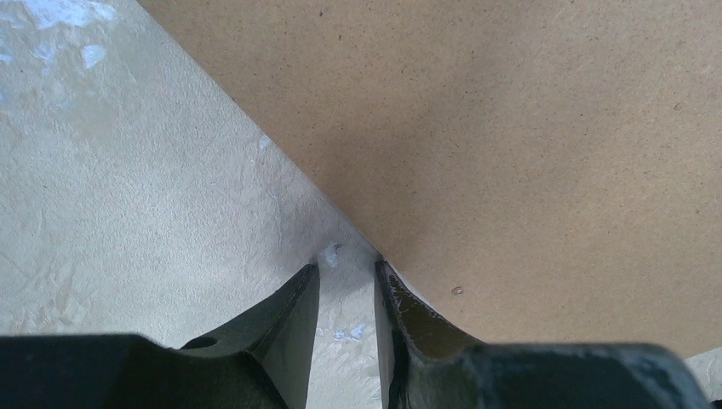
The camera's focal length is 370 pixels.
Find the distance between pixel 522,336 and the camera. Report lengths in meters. 0.170 m
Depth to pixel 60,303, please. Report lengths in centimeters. 15.4 cm
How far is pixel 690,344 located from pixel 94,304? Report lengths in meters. 0.277 m
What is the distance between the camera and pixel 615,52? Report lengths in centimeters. 10.4 cm
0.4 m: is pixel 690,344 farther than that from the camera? nope
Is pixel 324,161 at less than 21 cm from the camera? yep
